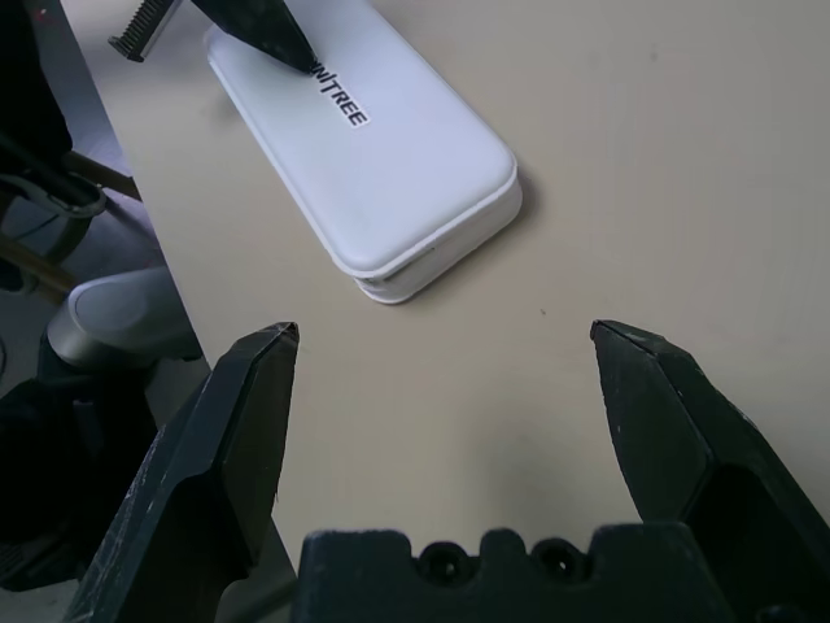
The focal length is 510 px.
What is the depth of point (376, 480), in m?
0.204
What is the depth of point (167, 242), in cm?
28.4
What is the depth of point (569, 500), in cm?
18.1
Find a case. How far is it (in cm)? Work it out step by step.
Location: (403, 169)
Edges: (284, 182), (433, 70)
Apparent size = √((433 − 284)² + (182 − 70)²) = 186 px
Real size ≈ 8.8 cm
Distance from the camera = focal length × real size / apparent size = 510 × 8.8 / 186 = 24.1 cm
